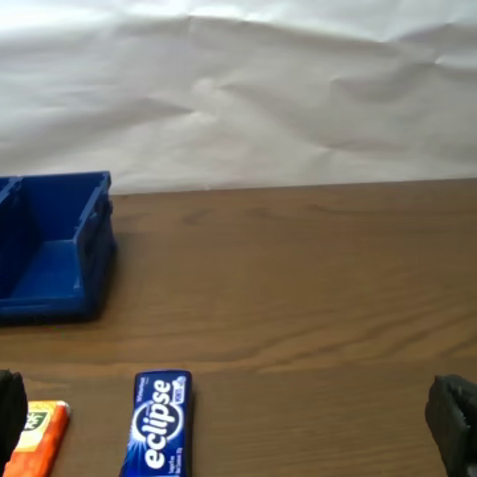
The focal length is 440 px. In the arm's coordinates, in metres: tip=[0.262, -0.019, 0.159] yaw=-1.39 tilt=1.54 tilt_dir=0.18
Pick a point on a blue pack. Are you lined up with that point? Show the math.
Blue pack: pixel (157, 423)
Spot straight below the gripper: below the picture
Error right in the picture ≈ -0.051 m
Error up in the picture ≈ 0.100 m
Picture right, in the arm's axes = (cos(yaw), sin(yaw)) = (cos(-1.39), sin(-1.39)) = (0.180, -0.984)
Picture up, in the arm's axes = (-sin(yaw), cos(yaw)) = (0.984, 0.180)
Move = error right × picture right + error up × picture up = -0.051 × (0.180, -0.984) + 0.100 × (0.984, 0.180) = (0.089, 0.068) m
New position = tip + move = (0.262, -0.019) + (0.089, 0.068) = (0.351, 0.049) m
Length of the move = √(0.089² + 0.068²) = 0.112 m
Lined up (within 0.02 m)? 0.112 ≥ 0.02, so no
